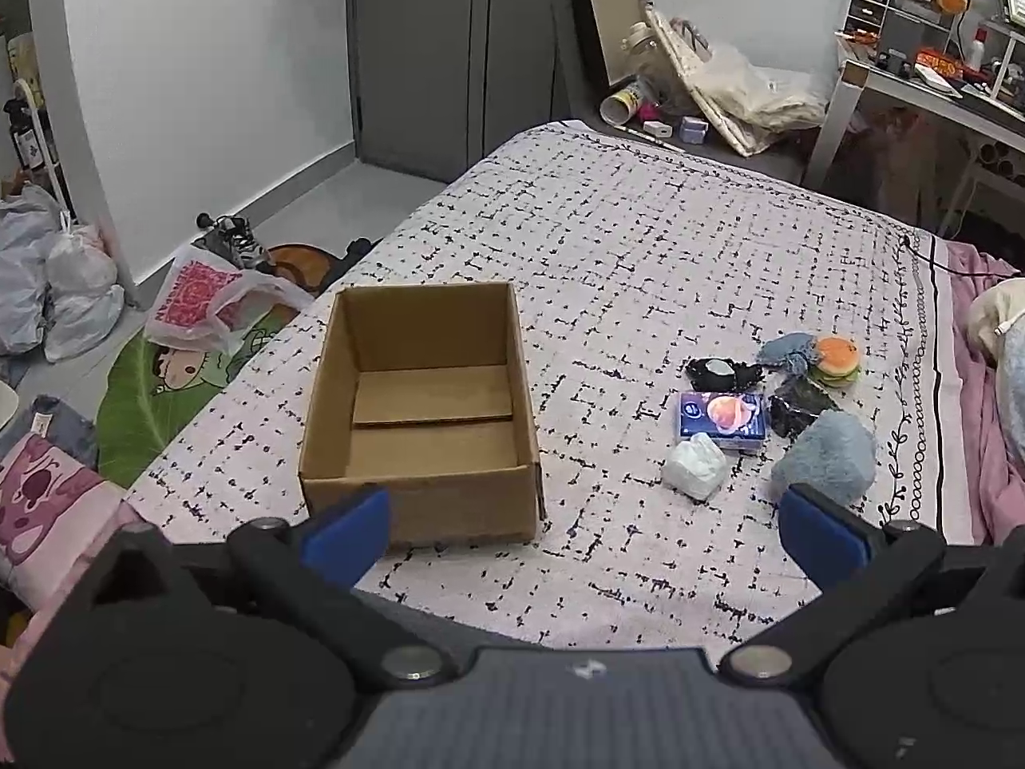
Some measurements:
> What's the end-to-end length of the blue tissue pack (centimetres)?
7.5 cm
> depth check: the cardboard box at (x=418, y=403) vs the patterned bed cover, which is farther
The patterned bed cover
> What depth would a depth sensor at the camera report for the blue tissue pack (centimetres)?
48.2 cm
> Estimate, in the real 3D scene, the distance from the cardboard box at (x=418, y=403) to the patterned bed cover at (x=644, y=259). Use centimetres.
32.6 cm
